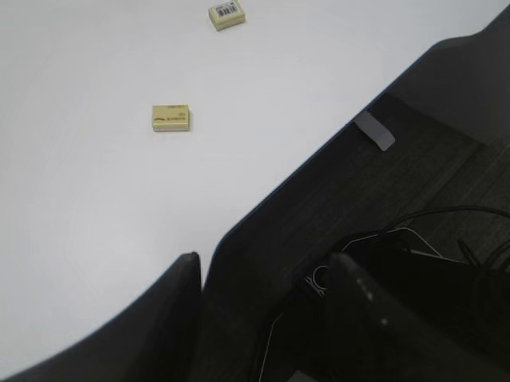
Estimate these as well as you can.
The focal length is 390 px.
how far till the fingertips are even with the eraser at x=169, y=117
=> 242 millimeters
Q: lateral offset of the eraser at x=169, y=117 from the end effector's fingertips.
=> 80 millimeters left
